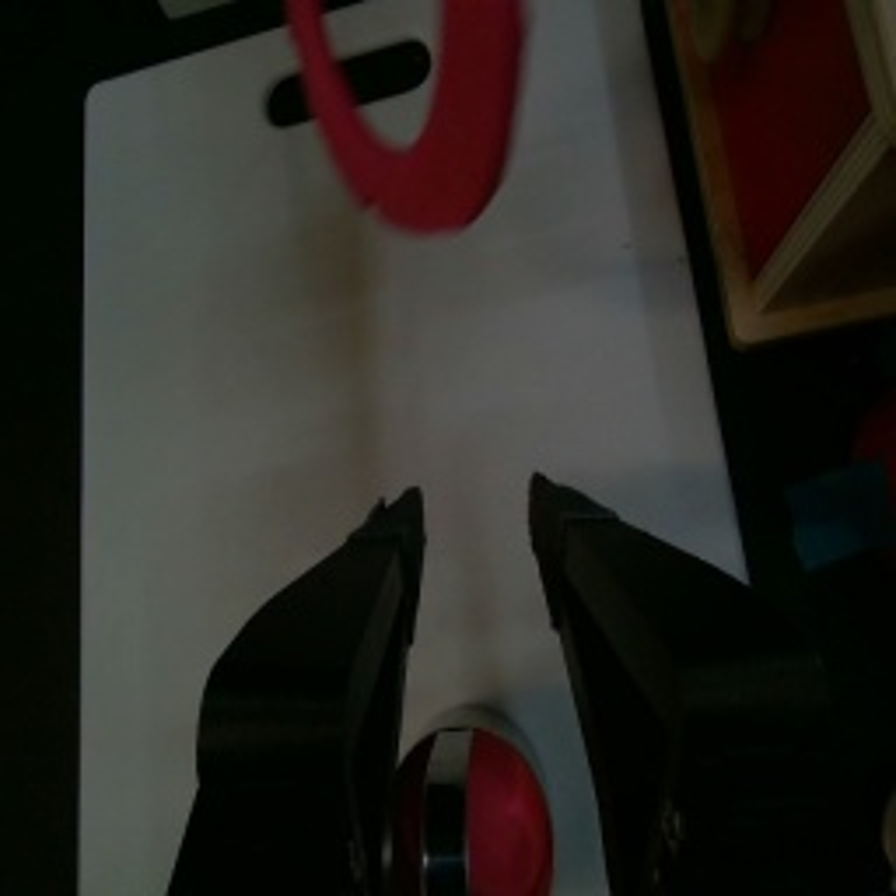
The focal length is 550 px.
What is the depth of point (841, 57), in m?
0.143
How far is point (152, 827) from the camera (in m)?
0.211
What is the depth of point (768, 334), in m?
0.201
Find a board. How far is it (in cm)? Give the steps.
Location: (421, 351)
Edges: (85, 447), (722, 447)
Size in pixels = 722 − 85 = 637 px
True size ≈ 26.5 cm
Depth = focal length × true size ÷ size in pixels = 550 × 26.5 ÷ 637 = 22.9 cm
